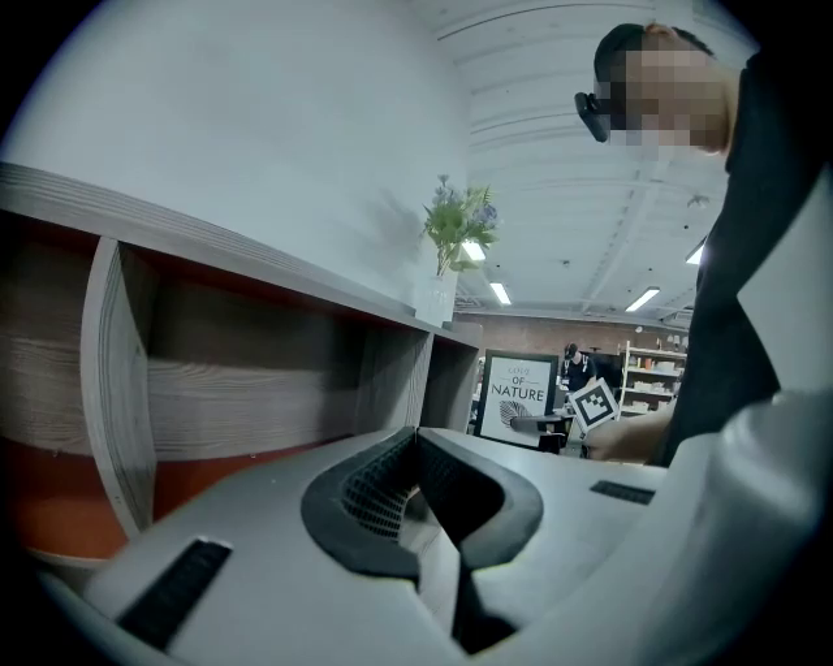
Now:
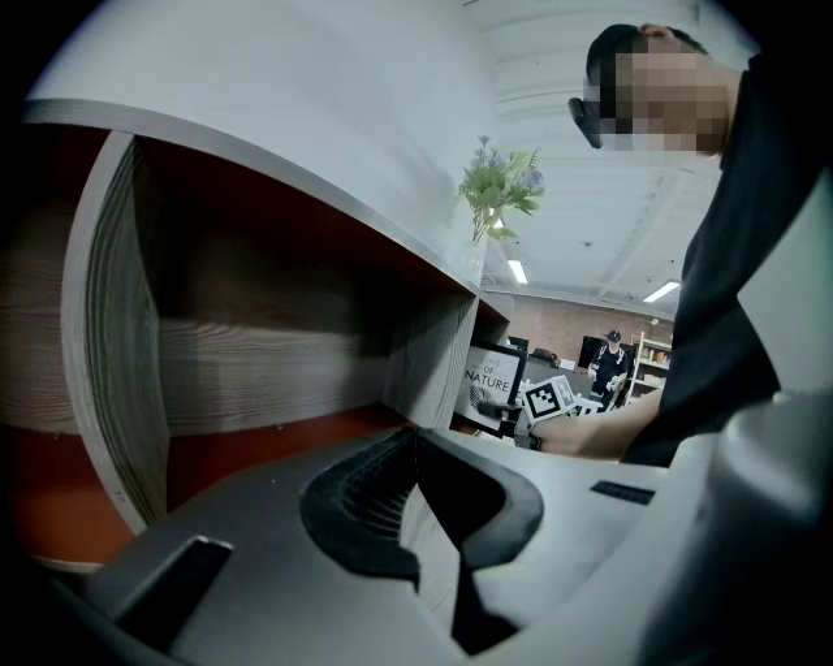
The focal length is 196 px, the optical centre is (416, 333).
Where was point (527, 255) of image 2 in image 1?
[508, 277]
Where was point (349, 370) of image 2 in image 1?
[319, 403]
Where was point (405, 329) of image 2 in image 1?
[371, 364]
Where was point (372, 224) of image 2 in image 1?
[308, 291]
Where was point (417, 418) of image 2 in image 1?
hidden
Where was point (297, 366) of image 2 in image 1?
[268, 401]
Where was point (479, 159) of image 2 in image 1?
[439, 197]
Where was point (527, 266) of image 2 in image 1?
[509, 287]
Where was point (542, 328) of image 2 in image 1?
[529, 346]
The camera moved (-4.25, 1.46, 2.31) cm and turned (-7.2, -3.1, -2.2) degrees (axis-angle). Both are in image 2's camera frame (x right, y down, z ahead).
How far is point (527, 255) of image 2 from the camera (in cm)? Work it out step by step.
Same point in image 1: (508, 277)
Lens distortion: too large to triangulate
Depth by eye ≈ 307.0 cm
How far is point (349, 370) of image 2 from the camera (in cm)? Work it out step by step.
Same point in image 1: (319, 403)
Lens distortion: too large to triangulate
Depth by eye ≈ 27.0 cm
